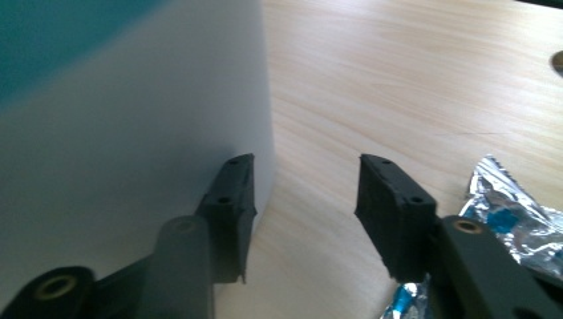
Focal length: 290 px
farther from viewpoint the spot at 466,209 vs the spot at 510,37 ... the spot at 510,37
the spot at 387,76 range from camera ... 238 mm
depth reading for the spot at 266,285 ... 154 mm
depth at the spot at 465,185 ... 178 mm
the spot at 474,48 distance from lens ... 250 mm
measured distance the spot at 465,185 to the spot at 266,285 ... 135 mm
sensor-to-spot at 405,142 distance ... 200 mm
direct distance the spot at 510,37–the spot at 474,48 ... 36 mm
